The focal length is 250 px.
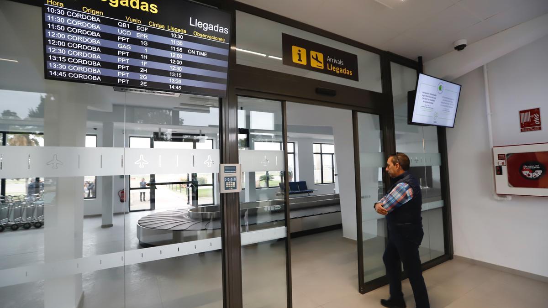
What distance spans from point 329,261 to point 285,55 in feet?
11.7

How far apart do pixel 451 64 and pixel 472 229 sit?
2817 millimetres

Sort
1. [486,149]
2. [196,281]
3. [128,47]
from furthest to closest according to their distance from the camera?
1. [486,149]
2. [196,281]
3. [128,47]

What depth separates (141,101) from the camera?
6.84ft

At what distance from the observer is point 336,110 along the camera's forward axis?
5.79m

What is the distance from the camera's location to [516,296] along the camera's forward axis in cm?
315

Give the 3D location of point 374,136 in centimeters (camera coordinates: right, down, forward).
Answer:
(149, -26, 371)

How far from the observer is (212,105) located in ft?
7.95

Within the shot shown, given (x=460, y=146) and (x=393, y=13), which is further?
(x=460, y=146)

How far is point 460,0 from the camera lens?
2812 millimetres

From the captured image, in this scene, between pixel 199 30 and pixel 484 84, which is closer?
pixel 199 30

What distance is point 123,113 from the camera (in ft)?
6.59

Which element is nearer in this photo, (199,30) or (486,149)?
(199,30)

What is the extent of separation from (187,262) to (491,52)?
16.0 ft

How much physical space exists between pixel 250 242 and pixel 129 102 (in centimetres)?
170

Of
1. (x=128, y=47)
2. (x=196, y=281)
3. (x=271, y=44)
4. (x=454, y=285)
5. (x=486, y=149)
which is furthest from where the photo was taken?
(x=486, y=149)

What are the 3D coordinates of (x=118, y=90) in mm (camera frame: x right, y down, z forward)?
(-1239, -507, 2002)

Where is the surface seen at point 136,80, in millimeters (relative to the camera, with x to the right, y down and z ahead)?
(-1018, -547, 1853)

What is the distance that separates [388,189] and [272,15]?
2.79 m

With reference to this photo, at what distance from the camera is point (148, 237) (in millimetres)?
2156

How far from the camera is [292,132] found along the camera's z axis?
10.2 meters

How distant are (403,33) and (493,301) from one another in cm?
358

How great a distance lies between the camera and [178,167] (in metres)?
2.20
